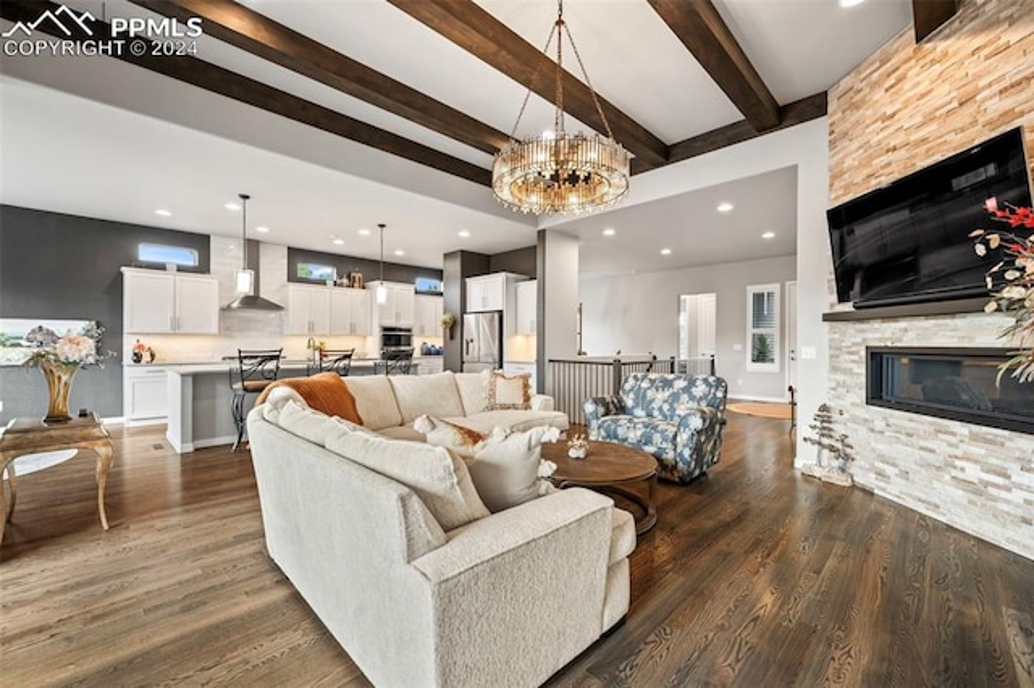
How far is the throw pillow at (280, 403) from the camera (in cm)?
230.1
